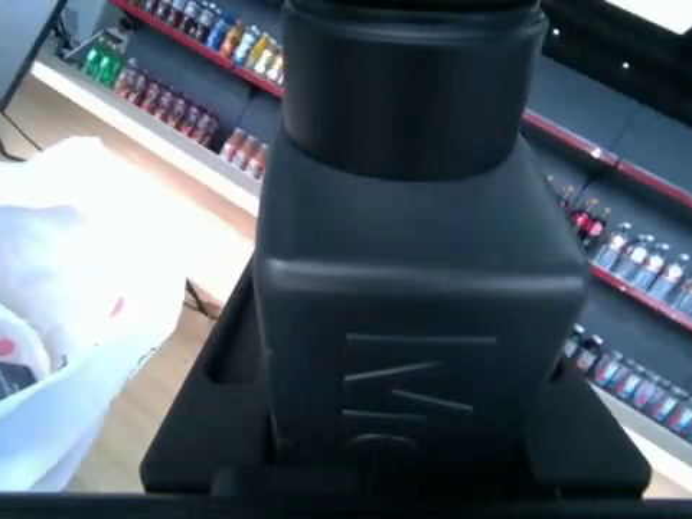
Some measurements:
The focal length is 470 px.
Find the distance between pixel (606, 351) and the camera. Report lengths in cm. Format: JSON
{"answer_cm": 183}

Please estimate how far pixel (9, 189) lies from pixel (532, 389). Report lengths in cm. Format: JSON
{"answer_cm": 38}

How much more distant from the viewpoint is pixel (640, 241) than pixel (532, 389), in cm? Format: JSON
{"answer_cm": 174}

